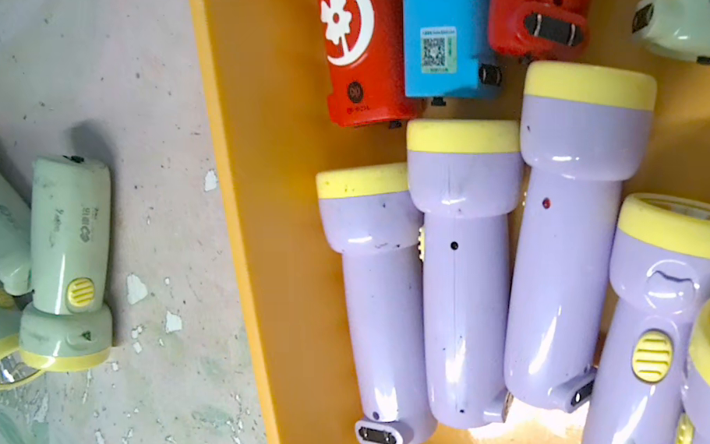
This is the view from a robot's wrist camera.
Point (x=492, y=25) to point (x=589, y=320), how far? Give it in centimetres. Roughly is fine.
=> 11 centimeters
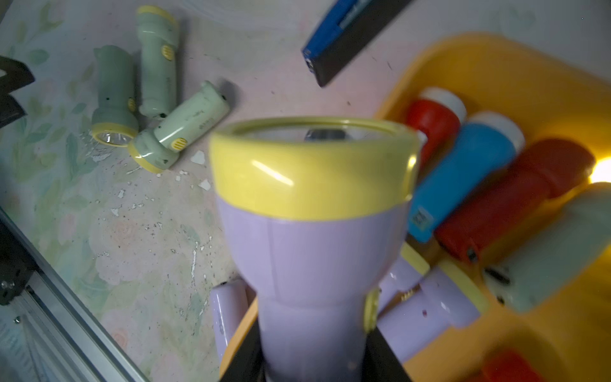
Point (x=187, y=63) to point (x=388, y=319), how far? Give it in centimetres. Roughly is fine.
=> 38 centimeters
